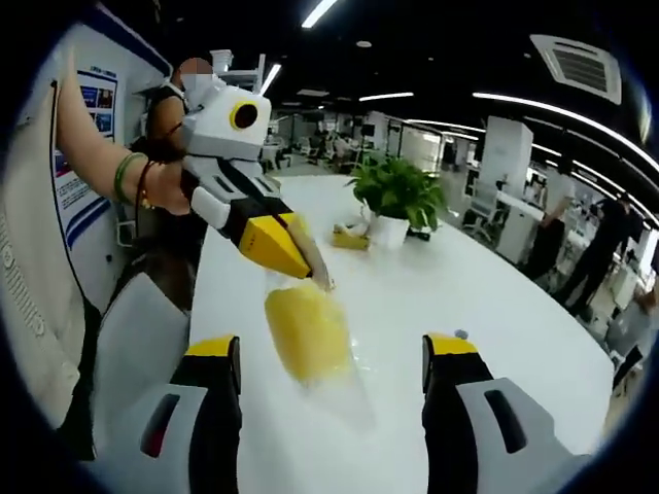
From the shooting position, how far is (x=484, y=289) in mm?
597

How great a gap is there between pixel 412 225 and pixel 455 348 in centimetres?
64.7

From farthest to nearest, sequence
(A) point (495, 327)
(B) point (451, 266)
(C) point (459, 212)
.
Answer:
(C) point (459, 212), (B) point (451, 266), (A) point (495, 327)

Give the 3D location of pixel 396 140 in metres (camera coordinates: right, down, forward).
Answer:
(1.877, -2.942, 5.532)

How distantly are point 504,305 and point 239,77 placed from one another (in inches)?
102.87

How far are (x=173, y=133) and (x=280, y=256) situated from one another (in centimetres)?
15.3

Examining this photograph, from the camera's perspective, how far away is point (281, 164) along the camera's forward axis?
206.48 inches

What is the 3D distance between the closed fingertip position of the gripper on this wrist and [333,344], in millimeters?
17

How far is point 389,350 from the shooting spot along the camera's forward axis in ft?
1.337

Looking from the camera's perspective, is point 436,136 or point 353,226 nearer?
point 353,226

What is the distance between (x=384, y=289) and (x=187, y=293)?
145.9 cm

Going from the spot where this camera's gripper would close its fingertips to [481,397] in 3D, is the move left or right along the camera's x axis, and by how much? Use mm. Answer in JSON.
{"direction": "right", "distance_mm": 37}

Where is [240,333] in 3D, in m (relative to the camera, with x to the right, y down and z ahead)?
(-0.195, 0.196, 0.409)

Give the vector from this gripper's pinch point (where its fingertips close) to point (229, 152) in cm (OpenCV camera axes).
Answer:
(-9.9, -13.3, 3.3)

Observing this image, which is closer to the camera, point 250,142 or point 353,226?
point 250,142

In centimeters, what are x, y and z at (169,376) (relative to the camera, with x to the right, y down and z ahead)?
(-31.0, 25.5, 26.9)

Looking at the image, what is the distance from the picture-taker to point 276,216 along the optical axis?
14.7 centimetres

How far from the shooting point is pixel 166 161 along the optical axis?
0.153 m

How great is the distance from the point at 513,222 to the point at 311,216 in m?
2.860

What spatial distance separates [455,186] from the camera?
14.795 ft

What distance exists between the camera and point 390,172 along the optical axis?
2.202ft

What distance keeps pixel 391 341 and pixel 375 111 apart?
6.515m

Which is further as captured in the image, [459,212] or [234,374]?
[459,212]

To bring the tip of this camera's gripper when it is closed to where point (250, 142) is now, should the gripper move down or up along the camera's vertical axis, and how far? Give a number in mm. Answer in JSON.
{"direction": "up", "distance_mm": 146}

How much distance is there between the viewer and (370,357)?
390mm

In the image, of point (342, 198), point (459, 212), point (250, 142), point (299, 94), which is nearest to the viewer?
point (250, 142)

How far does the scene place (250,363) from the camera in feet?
1.151
